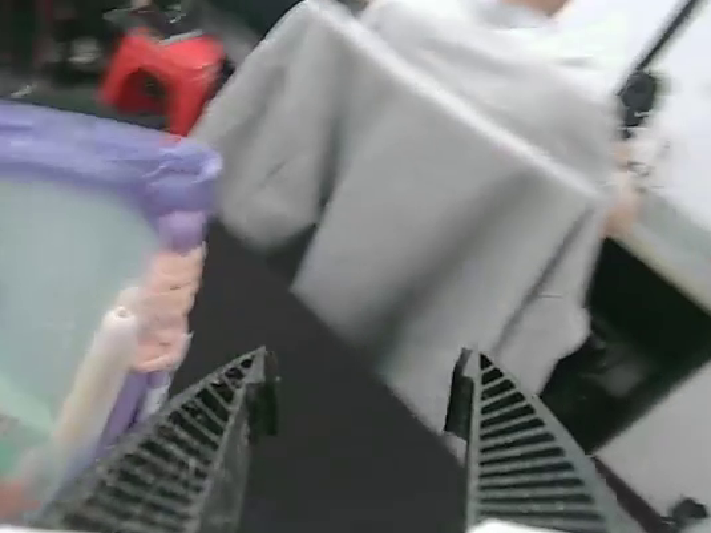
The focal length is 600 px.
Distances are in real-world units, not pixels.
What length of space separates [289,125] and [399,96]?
17.7 cm

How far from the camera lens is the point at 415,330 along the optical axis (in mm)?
819

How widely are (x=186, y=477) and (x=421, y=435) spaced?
0.521 meters

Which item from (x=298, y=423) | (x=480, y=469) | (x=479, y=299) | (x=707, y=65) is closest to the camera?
(x=480, y=469)

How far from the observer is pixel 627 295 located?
1.611 m

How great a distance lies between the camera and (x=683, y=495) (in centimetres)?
170.3

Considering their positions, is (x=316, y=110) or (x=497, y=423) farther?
(x=316, y=110)

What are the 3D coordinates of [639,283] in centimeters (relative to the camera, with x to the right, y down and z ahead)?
(72.0, 4.3, 158.0)

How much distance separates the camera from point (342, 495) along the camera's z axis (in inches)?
19.61

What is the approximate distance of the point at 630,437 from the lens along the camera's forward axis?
1780 millimetres

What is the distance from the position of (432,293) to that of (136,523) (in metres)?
0.717

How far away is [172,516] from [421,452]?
51.3 centimetres

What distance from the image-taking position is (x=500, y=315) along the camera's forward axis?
72.9cm

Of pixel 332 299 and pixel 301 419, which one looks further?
pixel 332 299

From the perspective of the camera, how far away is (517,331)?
75.4 cm

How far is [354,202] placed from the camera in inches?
31.01

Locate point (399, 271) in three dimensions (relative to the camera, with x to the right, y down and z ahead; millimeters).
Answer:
(57, 7, 783)
